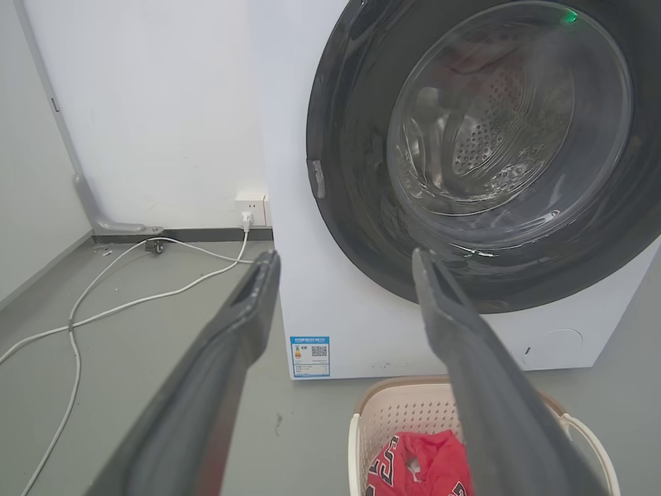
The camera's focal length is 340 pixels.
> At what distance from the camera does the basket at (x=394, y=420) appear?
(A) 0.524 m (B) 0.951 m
A
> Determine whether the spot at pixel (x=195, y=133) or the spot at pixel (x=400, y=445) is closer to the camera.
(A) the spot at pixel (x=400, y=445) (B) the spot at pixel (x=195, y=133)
A
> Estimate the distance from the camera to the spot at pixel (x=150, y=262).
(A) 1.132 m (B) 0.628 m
A
